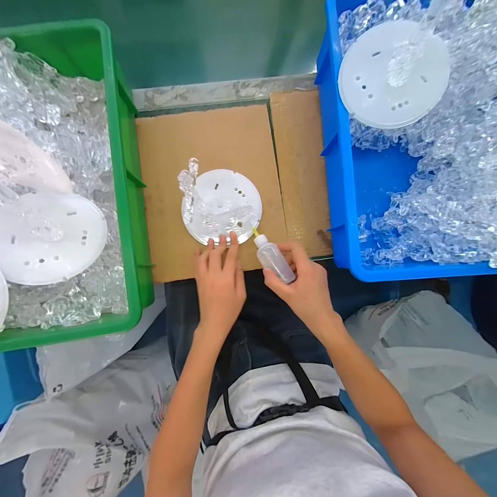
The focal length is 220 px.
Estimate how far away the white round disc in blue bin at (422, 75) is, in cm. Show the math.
Endpoints: (338, 74), (449, 74)
True size ≈ 14.2 cm
Apparent size = 449 - 338 = 111 px
Depth = focal length · true size / apparent size = 220 · 14.2 / 111 = 28.1 cm
